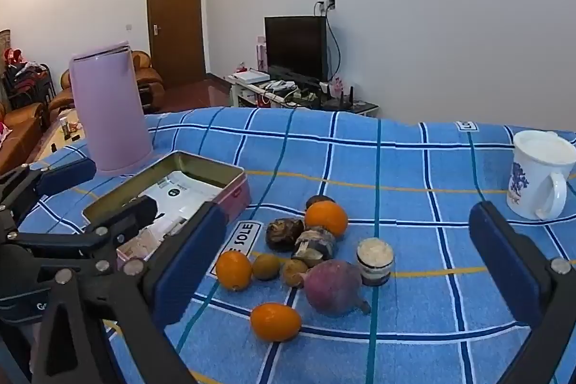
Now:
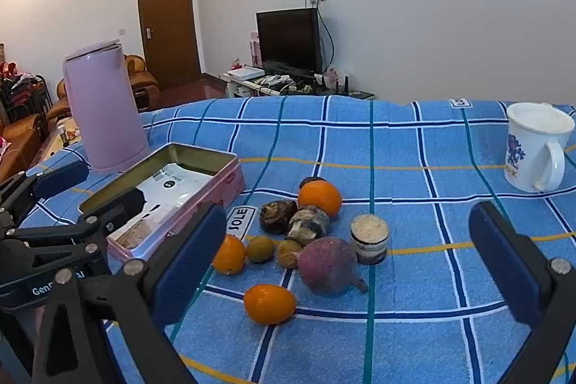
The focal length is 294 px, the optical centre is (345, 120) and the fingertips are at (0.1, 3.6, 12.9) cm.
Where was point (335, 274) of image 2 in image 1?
[341, 296]
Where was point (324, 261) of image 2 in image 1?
[331, 284]
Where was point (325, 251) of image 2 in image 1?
[332, 274]
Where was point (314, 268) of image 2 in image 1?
[322, 290]
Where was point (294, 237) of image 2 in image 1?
[301, 258]
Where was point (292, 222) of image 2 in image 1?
[299, 242]
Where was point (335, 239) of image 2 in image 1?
[342, 262]
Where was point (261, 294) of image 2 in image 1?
[268, 313]
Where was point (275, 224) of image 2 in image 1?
[282, 243]
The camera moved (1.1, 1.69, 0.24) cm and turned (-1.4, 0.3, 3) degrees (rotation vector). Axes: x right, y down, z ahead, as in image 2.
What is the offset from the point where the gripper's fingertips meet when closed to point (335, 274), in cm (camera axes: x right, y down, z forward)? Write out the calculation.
In image 1: (341, 296)
Lens distortion: too large to triangulate
Depth by eye ≈ 20.6 cm
Right of the camera ≈ -0.8 cm
Down from the camera ≈ 11.9 cm
Offset = (right, down, depth) - fingertips = (-0.8, 11.9, 20.6) - (0.1, 3.6, 12.9) = (-0.9, 8.3, 7.7) cm
Between the fingers? no
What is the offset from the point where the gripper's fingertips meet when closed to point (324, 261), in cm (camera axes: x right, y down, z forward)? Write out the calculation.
In image 1: (331, 284)
Lens distortion: too large to triangulate
Depth by eye ≈ 20.9 cm
Right of the camera ≈ -1.7 cm
Down from the camera ≈ 10.9 cm
Offset = (right, down, depth) - fingertips = (-1.7, 10.9, 20.9) - (0.1, 3.6, 12.9) = (-1.8, 7.3, 8.0) cm
Between the fingers? no
